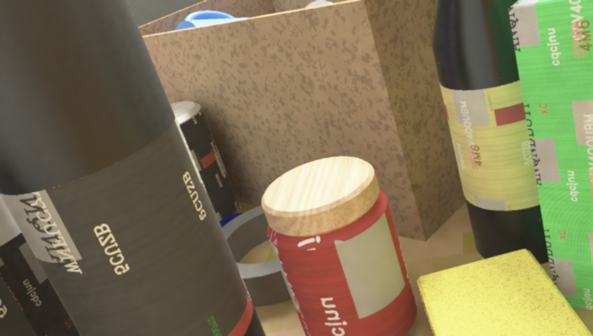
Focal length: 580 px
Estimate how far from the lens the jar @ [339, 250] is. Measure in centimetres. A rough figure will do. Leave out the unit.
28

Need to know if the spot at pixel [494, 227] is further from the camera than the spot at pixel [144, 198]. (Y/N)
Y

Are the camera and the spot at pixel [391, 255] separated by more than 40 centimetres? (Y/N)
N

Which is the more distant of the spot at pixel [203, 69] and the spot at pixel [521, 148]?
spot at pixel [203, 69]

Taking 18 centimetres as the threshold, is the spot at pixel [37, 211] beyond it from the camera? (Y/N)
Y

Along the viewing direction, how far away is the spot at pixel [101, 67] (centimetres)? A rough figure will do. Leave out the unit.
23

